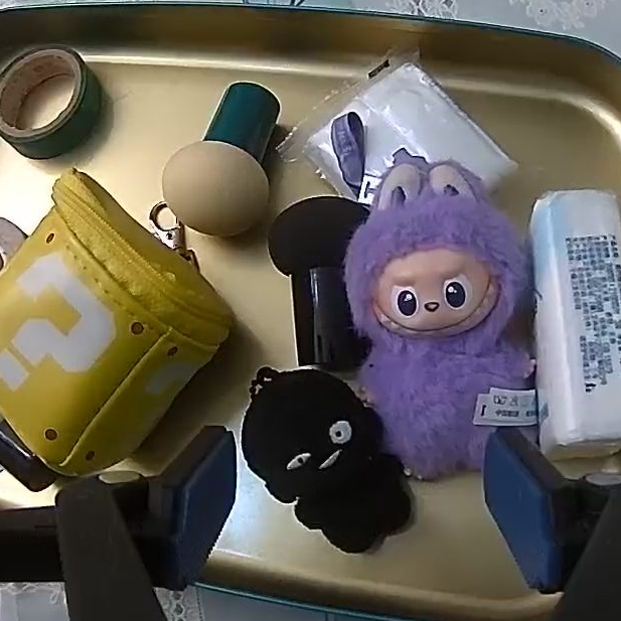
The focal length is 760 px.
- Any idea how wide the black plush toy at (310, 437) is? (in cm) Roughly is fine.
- 4 centimetres.
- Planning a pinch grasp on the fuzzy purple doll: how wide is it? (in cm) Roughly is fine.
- 5 centimetres.
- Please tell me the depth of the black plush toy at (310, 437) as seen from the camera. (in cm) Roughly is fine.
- 22 centimetres.
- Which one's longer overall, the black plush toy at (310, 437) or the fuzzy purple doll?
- The fuzzy purple doll.
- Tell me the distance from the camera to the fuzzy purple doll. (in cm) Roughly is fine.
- 21 centimetres.
